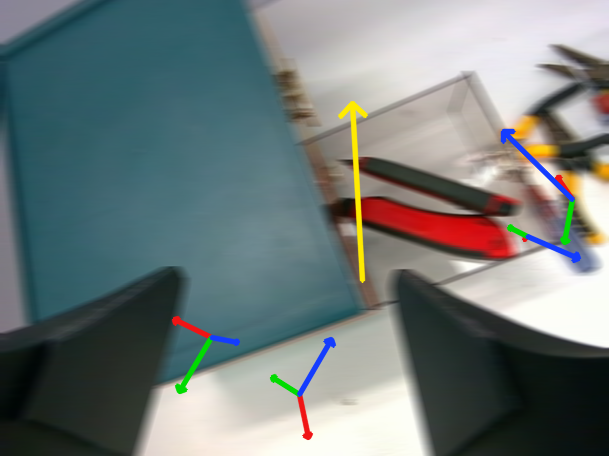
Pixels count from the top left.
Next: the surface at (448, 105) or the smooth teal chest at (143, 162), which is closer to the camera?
The smooth teal chest at (143, 162).

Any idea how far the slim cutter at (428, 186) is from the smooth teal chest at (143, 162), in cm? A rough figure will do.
23 cm.

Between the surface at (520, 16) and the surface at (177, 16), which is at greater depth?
The surface at (520, 16).

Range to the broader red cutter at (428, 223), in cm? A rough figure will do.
33 cm.

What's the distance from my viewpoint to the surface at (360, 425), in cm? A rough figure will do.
41 cm.

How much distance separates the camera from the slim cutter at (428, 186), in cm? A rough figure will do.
32 cm.

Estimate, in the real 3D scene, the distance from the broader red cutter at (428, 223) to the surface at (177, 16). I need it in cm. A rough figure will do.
27 cm.

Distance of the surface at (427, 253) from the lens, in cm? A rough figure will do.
43 cm.

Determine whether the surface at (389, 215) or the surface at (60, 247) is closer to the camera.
The surface at (60, 247).

